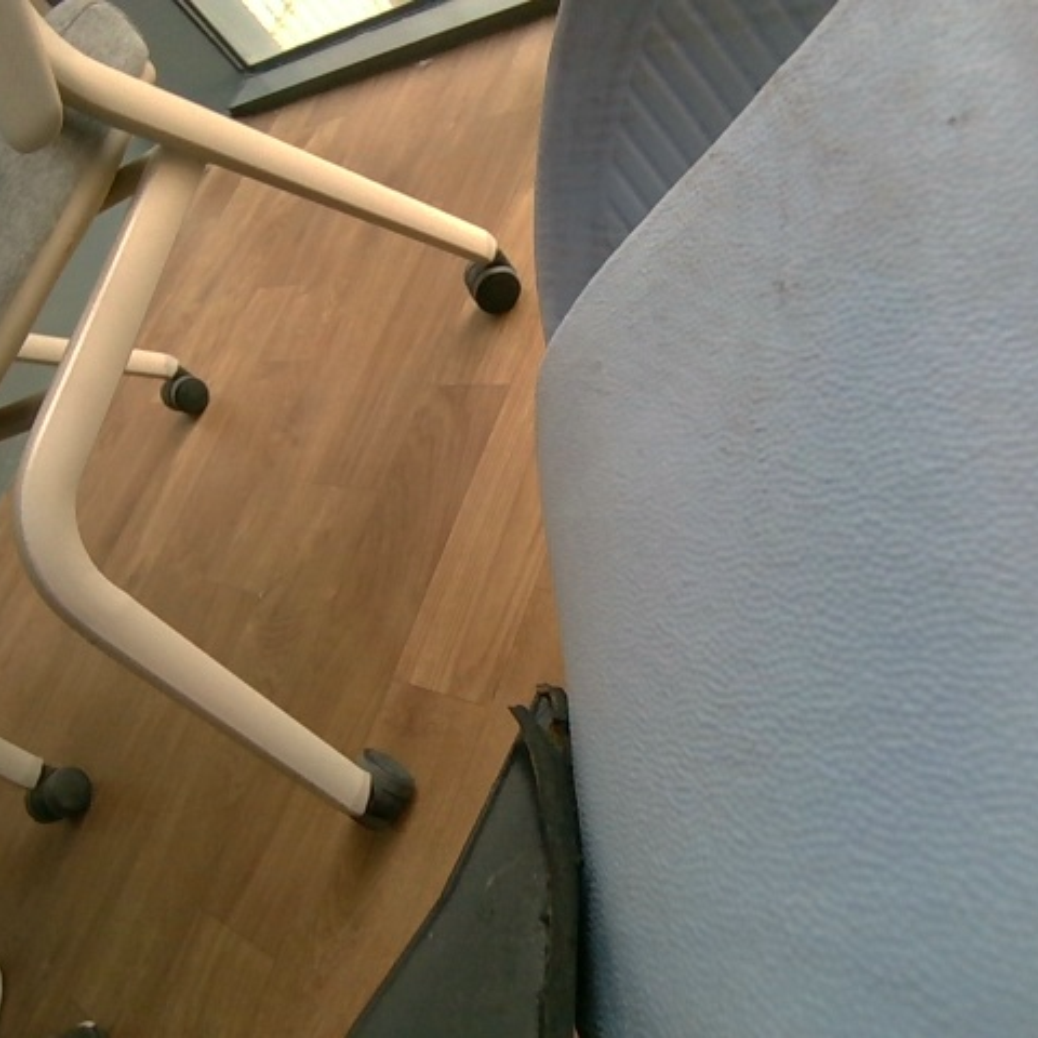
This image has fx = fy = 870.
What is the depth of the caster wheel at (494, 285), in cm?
90.4
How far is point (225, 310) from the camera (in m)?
1.317
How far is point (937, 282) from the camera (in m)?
0.062
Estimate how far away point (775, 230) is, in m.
0.070
